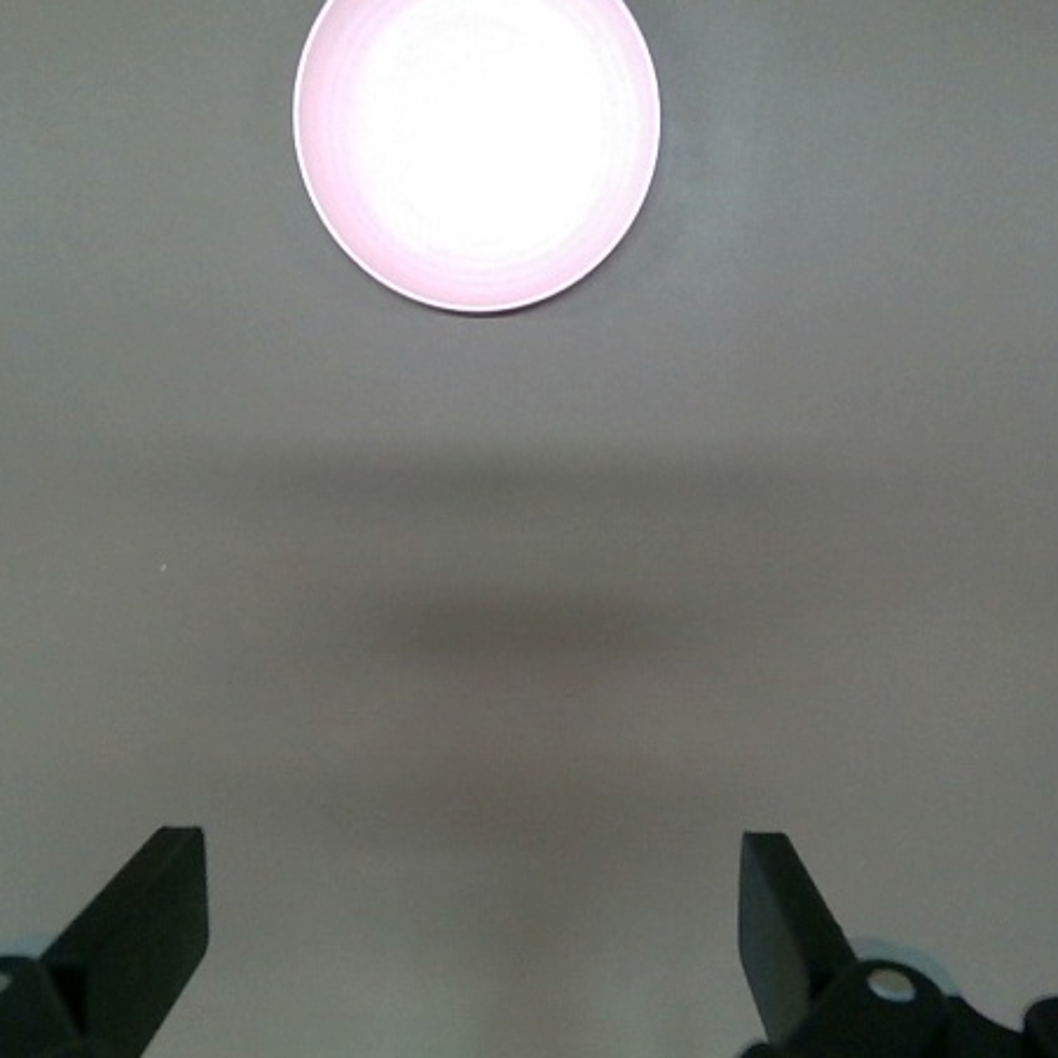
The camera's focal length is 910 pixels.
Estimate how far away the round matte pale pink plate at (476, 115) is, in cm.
49.0
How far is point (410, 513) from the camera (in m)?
0.551
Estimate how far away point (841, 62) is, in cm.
49.6
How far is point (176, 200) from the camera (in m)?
0.517
